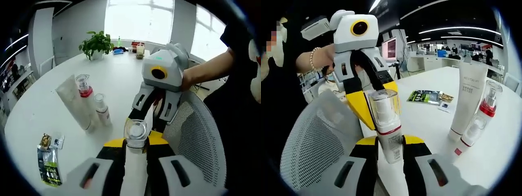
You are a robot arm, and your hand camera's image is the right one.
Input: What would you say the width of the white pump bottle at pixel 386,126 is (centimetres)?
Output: 2.8 cm
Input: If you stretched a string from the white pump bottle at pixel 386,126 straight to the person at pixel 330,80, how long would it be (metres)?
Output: 0.915 m
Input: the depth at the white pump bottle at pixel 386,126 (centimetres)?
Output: 8.8 cm
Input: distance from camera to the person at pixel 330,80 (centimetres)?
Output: 72.8 cm
